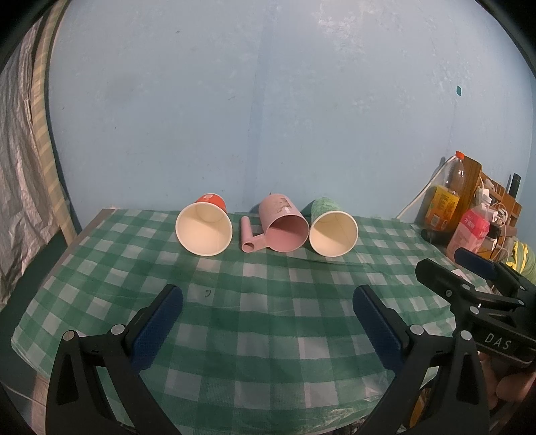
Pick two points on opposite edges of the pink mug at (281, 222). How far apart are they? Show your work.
Actual size ≈ 12.3 cm
Edges: (240, 223), (307, 222)
Size in the image = sqrt((307 - 240)^2 + (223 - 222)^2) = 67 px
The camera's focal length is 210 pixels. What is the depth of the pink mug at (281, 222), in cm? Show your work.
Depth = focal length * actual size / size in the image = 210 * 12.3 / 67 = 38.6 cm
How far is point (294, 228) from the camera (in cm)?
36.3
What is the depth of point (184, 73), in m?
0.280
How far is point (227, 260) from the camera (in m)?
0.313
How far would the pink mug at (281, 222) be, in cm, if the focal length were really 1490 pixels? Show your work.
Depth = focal length * actual size / size in the image = 1490 * 12.3 / 67 = 273.5 cm
